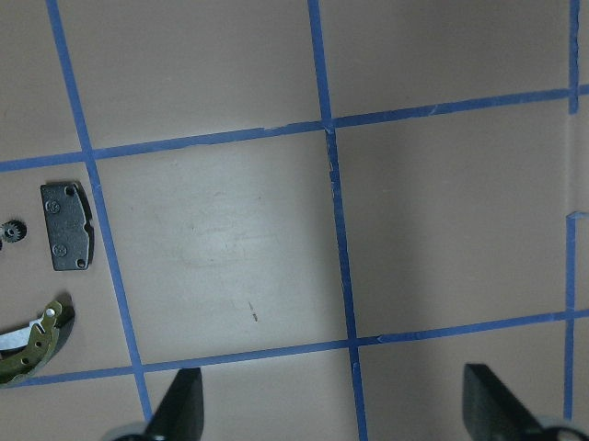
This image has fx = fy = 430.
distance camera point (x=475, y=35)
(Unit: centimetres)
40.3
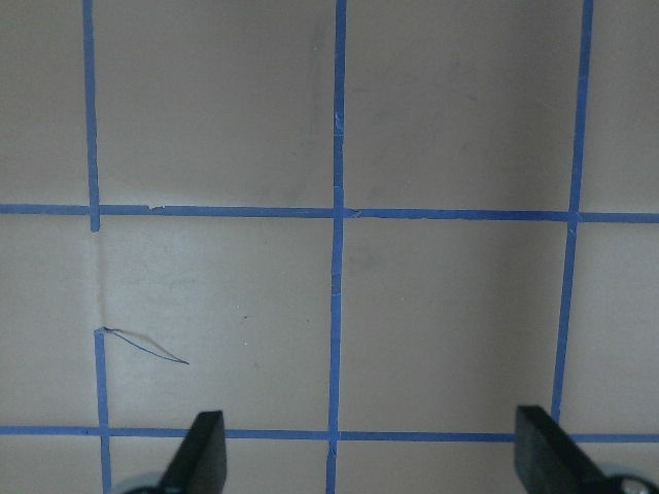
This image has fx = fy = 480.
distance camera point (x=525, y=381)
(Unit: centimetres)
50.9
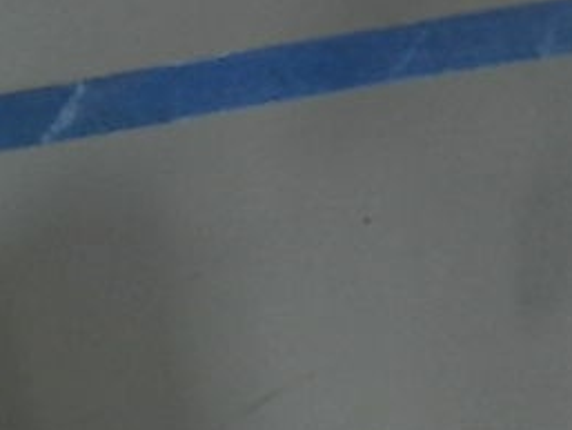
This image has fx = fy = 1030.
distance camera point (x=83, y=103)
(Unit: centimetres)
18.0
